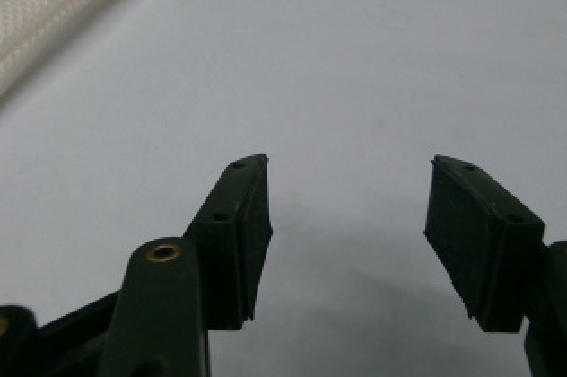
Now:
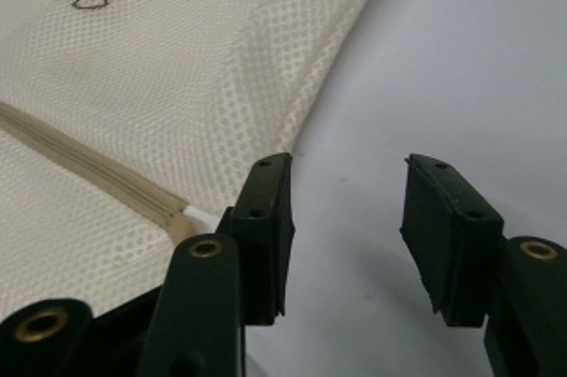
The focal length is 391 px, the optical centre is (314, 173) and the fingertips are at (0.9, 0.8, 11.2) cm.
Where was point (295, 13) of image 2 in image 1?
out of view
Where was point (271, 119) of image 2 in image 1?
out of view
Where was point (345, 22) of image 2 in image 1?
[24, 46]
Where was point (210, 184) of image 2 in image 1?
out of view
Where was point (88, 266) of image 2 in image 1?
out of view
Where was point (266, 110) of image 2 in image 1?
out of view
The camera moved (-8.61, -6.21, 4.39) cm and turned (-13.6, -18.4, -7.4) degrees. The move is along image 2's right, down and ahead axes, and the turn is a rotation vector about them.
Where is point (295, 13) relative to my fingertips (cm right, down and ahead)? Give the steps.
In image 1: out of view, so can't triangulate
Depth by eye ≈ 16.4 cm
Right of the camera = (x - centre x) · depth / focal length = (295 - 314) · 16.4 / 391 = -0.8 cm
Down from the camera = (y - centre y) · depth / focal length = (13 - 173) · 16.4 / 391 = -6.7 cm
Offset = (right, down, depth) - fingertips = (-0.8, -6.7, 16.4) - (0.9, 0.8, 11.2) = (-1.7, -7.5, 5.2) cm
Between the fingers? no
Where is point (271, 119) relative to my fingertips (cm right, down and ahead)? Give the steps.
In image 1: out of view, so can't triangulate
Depth by eye ≈ 15.6 cm
Right of the camera = (x - centre x) · depth / focal length = (271 - 314) · 15.6 / 391 = -1.7 cm
Down from the camera = (y - centre y) · depth / focal length = (119 - 173) · 15.6 / 391 = -2.2 cm
Offset = (right, down, depth) - fingertips = (-1.7, -2.2, 15.6) - (0.9, 0.8, 11.2) = (-2.6, -3.0, 4.4) cm
Between the fingers? no
